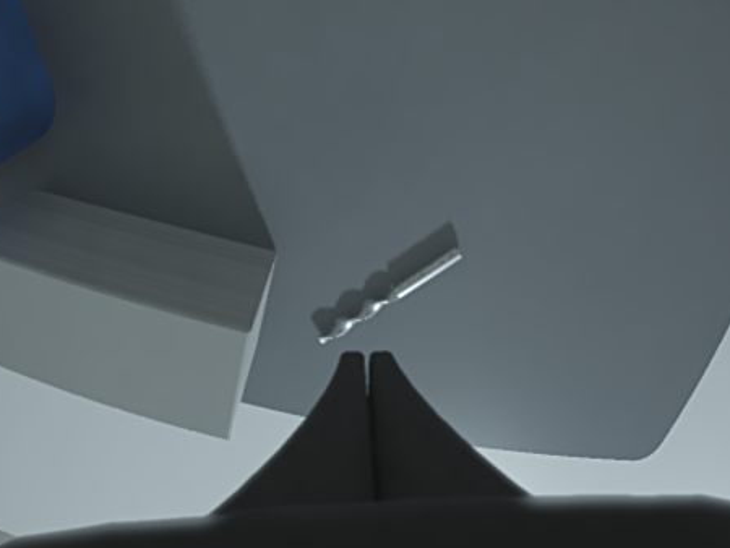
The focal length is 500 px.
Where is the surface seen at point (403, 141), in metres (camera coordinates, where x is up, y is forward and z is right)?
(0.045, 0.168, 0.013)

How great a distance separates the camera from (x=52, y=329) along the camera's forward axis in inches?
4.91

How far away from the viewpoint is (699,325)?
0.206 m

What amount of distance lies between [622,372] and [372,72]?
17.2 centimetres

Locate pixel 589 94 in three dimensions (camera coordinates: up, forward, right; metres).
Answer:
(0.064, 0.163, 0.083)

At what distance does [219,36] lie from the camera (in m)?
0.150

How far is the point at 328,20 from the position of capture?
0.493 feet

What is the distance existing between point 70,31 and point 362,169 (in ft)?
0.391

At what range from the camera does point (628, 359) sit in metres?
0.210

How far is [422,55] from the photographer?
15.6 centimetres

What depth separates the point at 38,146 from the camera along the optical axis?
6.30 inches

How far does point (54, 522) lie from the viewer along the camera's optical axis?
245mm
